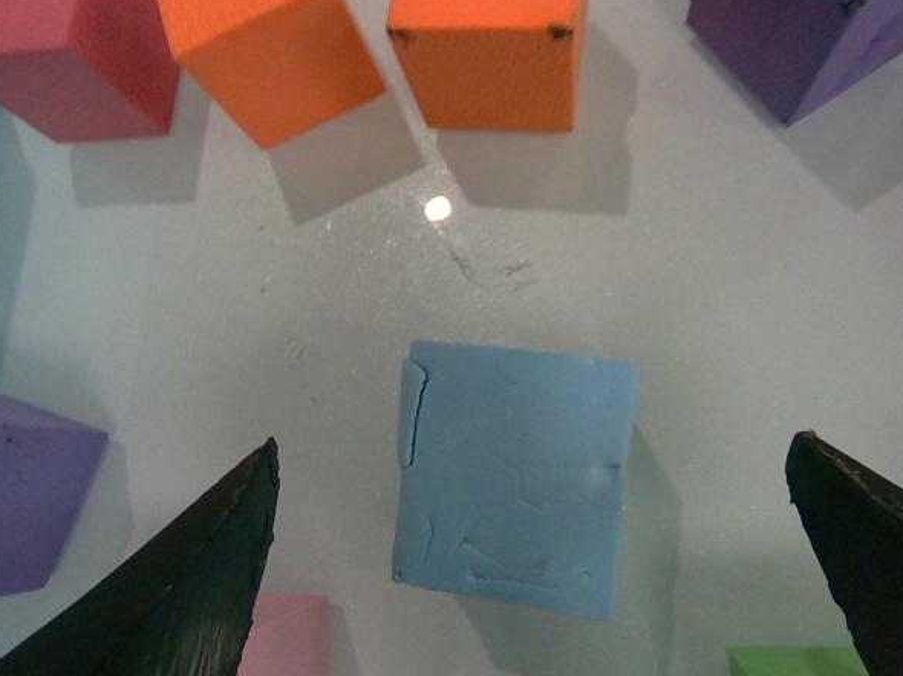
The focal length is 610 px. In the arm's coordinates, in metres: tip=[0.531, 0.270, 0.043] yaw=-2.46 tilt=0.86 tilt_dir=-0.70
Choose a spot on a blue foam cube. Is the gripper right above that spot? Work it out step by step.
Blue foam cube: pixel (511, 435)
Going straight down, the gripper lands at: (532, 472)
Error right in the image ≈ -0.004 m
Error up in the image ≈ 0.009 m
Image right, in the arm's axes = (cos(yaw), sin(yaw)) = (cos(-2.46), sin(-2.46)) = (-0.777, -0.630)
Image up, in the arm's axes = (-sin(yaw), cos(yaw)) = (0.630, -0.777)
Move = error right · image right + error up · image up = -0.004 · (-0.777, -0.630) + 0.009 · (0.630, -0.777) = (0.009, -0.004) m
Goal = tip + move = (0.531, 0.270) + (0.009, -0.004) = (0.540, 0.266) m
Distance to move = √(0.009² + (-0.004)²) = 0.010 m
Lined up (within 0.02 m)? 0.010 < 0.02, so yes
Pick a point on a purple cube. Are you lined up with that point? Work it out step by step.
Purple cube: pixel (801, 17)
Going straight down, the gripper lands at: (532, 472)
Error right in the image ≈ 0.085 m
Error up in the image ≈ 0.137 m
Image right, in the arm's axes = (cos(yaw), sin(yaw)) = (cos(-2.46), sin(-2.46)) = (-0.777, -0.630)
Image up, in the arm's axes = (-sin(yaw), cos(yaw)) = (0.630, -0.777)
Move = error right · image right + error up · image up = 0.085 · (-0.777, -0.630) + 0.137 · (0.630, -0.777) = (0.020, -0.160) m
Goal = tip + move = (0.531, 0.270) + (0.020, -0.160) = (0.551, 0.110) m
Distance to move = √(0.020² + (-0.160)²) = 0.161 m
Lined up (within 0.02 m)? 0.161 ≥ 0.02, so no
